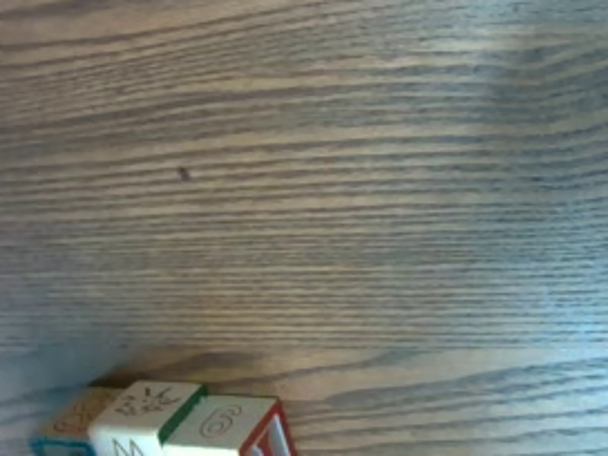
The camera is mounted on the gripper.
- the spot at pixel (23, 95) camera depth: 25.9 cm
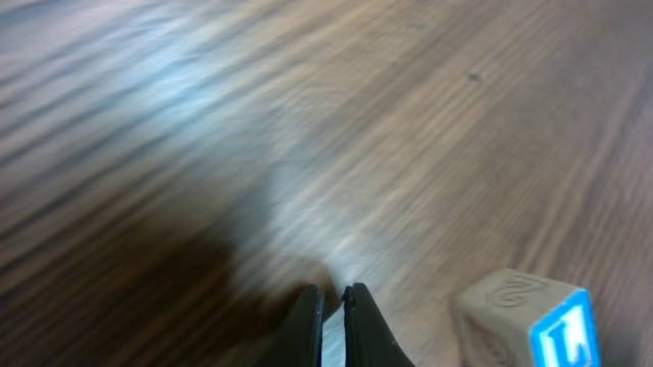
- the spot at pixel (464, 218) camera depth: 12.4 cm
